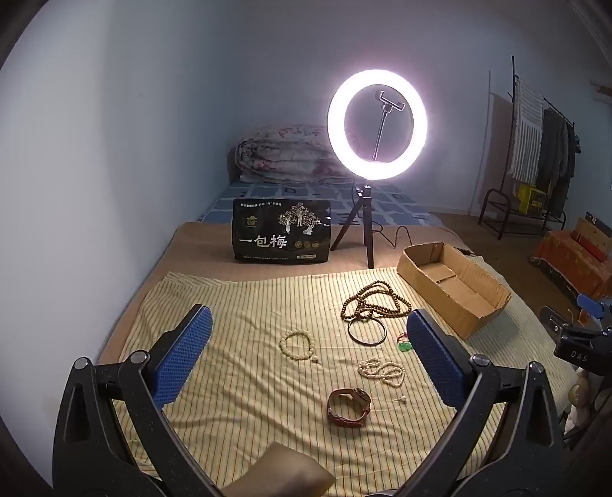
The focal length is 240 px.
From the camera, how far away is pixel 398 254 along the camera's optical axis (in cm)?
63.1

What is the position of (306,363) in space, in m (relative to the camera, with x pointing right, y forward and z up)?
(0.000, 0.328, -0.187)

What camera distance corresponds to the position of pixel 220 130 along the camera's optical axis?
1.027 m

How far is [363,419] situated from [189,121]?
90.6 cm

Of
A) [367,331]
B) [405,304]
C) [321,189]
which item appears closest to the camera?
[367,331]

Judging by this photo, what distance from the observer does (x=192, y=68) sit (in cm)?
58.3

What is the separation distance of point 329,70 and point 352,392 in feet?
5.925

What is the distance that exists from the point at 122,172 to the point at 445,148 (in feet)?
7.161

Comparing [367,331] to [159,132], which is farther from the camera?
[159,132]

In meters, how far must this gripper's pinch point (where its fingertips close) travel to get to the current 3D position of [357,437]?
0.242

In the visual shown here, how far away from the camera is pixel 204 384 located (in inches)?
10.72

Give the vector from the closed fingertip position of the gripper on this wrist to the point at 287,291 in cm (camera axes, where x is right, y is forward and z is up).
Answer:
(-3.9, 34.5, -6.7)

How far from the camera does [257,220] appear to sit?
1.778ft

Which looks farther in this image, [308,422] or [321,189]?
[321,189]

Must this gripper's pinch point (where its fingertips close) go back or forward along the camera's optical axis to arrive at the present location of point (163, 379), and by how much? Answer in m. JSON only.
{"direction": "back", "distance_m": 0.070}

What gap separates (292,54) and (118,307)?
1.768 meters

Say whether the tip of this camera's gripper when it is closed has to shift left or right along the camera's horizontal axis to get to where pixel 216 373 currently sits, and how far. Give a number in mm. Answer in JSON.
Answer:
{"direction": "left", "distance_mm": 135}

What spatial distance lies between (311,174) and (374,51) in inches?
45.63

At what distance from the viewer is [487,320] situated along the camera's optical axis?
1.134 feet

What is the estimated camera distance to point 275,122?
1.539 m

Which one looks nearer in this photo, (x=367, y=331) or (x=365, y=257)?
(x=367, y=331)

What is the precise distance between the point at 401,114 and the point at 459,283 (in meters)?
0.439

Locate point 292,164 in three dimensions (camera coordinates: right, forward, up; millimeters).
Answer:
(-81, 1255, 425)

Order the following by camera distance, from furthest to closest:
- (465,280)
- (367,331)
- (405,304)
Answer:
(465,280), (405,304), (367,331)

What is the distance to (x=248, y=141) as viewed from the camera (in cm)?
115.6

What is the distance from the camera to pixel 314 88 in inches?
56.04

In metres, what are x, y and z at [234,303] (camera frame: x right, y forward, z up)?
(-0.139, 0.430, -0.120)
